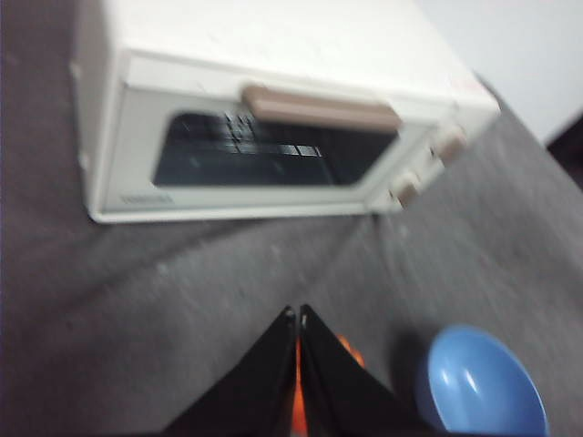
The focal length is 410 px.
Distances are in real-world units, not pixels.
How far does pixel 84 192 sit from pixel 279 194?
0.607ft

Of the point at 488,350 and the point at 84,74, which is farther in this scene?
the point at 488,350

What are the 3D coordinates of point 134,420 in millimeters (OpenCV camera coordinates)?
(-119, 146, 302)

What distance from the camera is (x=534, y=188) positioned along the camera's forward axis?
32.31 inches

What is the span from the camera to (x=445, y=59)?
1.396ft

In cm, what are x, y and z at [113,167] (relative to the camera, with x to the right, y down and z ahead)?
(-13.8, -3.8, 30.9)

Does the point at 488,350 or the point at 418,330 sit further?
the point at 418,330

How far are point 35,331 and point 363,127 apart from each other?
29.0cm

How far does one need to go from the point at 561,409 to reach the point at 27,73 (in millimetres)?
725

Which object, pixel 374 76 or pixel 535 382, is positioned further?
pixel 535 382

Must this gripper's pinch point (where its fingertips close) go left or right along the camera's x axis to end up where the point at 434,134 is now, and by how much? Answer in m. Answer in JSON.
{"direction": "right", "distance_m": 0.136}

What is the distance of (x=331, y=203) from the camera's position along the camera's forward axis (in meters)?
0.47

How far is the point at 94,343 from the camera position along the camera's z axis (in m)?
0.32

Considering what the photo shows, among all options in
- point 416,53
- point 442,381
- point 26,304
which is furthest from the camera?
point 442,381

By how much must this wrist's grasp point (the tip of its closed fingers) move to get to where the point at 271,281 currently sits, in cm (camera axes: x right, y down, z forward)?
(-2.9, 3.5, 30.0)

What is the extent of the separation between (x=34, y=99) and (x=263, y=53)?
29.3 cm

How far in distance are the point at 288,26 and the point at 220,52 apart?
84 millimetres

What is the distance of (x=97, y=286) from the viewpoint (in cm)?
34.6

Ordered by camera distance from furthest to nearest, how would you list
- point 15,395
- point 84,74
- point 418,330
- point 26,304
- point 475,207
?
point 475,207
point 418,330
point 84,74
point 26,304
point 15,395

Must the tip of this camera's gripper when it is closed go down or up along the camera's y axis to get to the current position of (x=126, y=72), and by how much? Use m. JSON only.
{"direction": "up", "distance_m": 0.116}

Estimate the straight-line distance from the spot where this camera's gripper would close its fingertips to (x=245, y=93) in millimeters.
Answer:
196

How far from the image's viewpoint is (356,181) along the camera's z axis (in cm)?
46.0

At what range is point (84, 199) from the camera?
15.33 inches

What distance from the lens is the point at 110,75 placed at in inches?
9.62

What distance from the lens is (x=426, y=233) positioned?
0.58 metres

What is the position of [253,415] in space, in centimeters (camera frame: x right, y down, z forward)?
(-0.8, 3.4, 7.2)

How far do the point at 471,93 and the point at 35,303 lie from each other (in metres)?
0.42
